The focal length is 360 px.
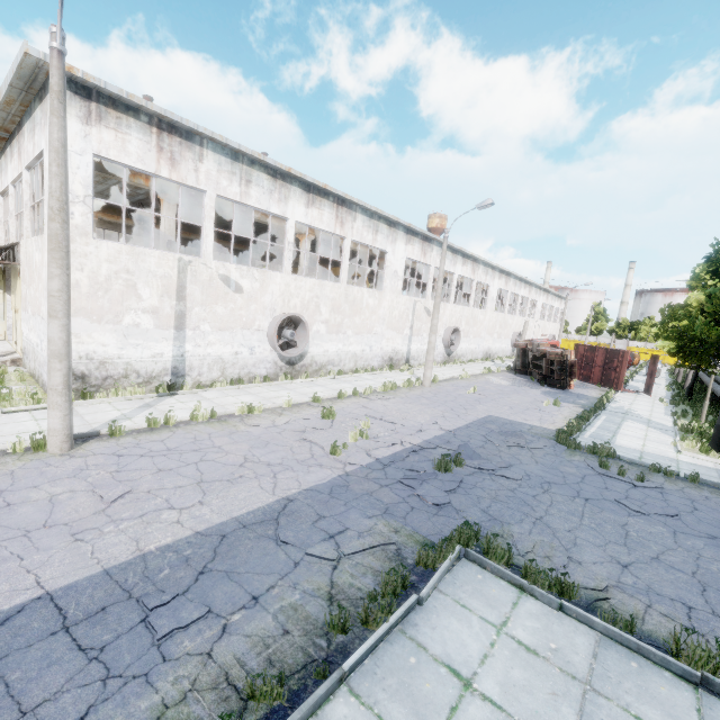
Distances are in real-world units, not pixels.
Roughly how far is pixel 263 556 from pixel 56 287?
7243 mm

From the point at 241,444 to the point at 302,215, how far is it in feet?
40.7

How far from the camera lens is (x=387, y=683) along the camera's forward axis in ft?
13.0

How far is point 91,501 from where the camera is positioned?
6.66m

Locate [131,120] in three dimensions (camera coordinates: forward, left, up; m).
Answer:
(12.02, 7.65, 7.98)

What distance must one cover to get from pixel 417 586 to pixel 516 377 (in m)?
26.6

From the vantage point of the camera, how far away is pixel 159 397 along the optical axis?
13.5 metres

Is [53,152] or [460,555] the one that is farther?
[53,152]

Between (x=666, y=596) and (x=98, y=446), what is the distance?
11954 mm

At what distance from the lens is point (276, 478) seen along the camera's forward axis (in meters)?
8.25

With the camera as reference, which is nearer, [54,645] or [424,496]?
[54,645]

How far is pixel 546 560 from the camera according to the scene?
20.8 feet

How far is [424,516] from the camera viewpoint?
7328 mm

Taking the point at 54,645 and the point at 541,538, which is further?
the point at 541,538

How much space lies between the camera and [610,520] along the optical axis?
315 inches

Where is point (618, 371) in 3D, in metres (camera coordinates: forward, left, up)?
(27.53, -19.75, -0.90)

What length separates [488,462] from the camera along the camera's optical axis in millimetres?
10547

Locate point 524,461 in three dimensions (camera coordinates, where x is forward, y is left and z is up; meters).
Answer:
(10.94, -5.01, -3.09)

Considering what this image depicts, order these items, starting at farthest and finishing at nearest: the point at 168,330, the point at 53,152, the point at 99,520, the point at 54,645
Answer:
the point at 168,330, the point at 53,152, the point at 99,520, the point at 54,645

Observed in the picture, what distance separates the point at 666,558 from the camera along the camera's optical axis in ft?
22.3

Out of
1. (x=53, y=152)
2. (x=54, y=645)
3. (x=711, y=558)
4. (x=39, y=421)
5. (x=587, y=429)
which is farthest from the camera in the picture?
(x=587, y=429)

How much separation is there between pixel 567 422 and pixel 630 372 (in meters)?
35.4

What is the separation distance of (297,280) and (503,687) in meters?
17.0
